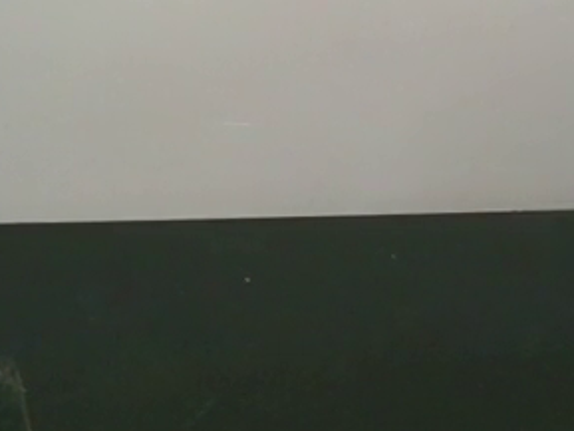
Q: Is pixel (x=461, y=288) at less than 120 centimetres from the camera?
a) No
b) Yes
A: b
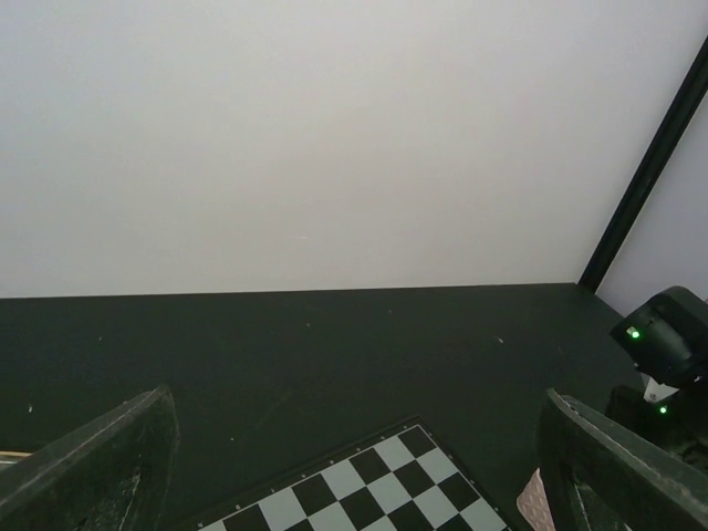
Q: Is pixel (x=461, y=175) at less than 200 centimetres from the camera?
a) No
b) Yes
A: b
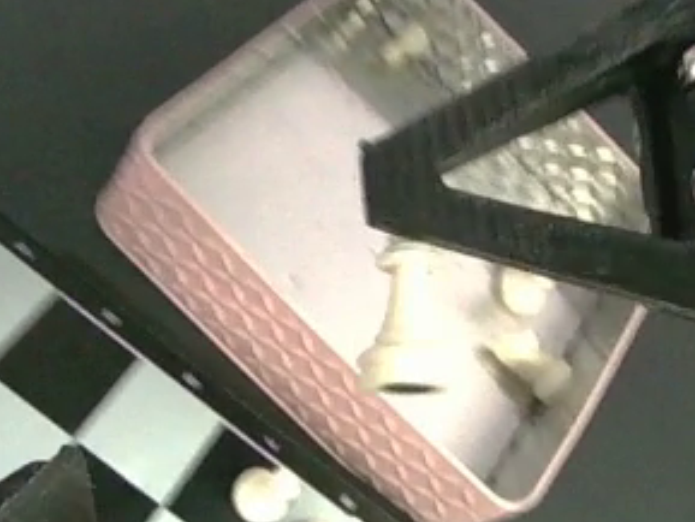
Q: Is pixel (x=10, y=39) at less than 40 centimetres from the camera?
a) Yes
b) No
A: a
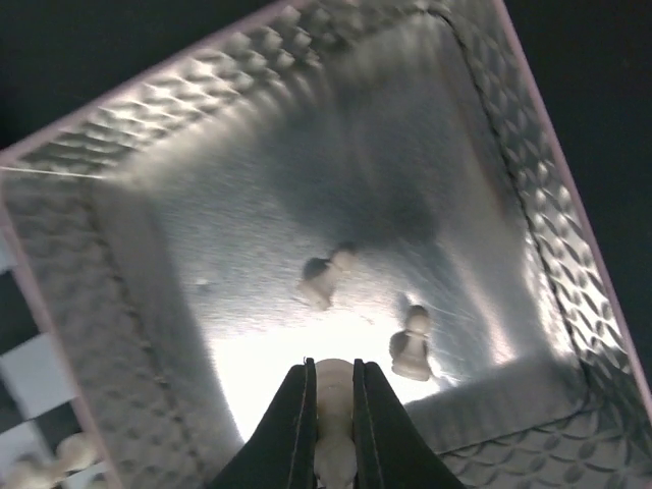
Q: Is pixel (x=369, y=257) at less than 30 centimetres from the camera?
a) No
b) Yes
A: b
